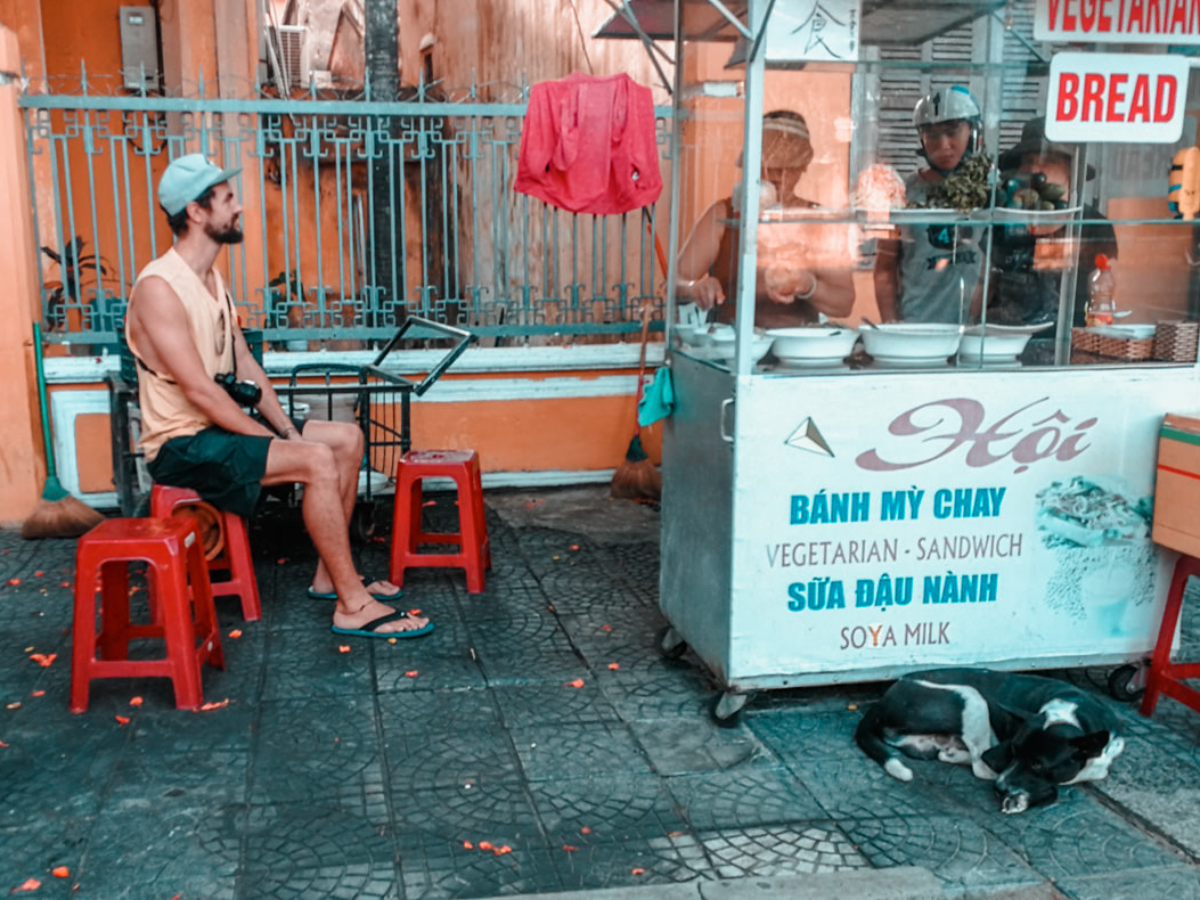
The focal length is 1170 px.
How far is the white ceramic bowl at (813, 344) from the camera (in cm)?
367.4
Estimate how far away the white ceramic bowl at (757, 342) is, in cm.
385.5
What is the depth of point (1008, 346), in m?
3.812
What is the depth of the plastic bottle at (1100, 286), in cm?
388.3
